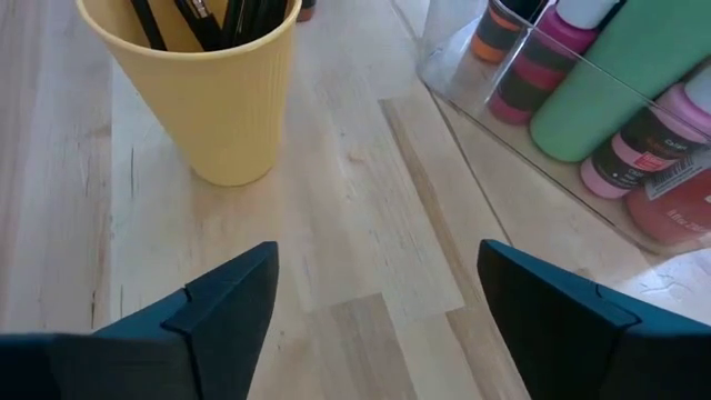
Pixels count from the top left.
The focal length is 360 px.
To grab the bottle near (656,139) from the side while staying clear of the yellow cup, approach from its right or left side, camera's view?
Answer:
right
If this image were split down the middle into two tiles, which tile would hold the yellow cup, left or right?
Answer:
left
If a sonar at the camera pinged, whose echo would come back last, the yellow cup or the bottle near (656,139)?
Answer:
the bottle
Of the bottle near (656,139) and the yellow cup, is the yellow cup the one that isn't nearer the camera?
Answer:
no
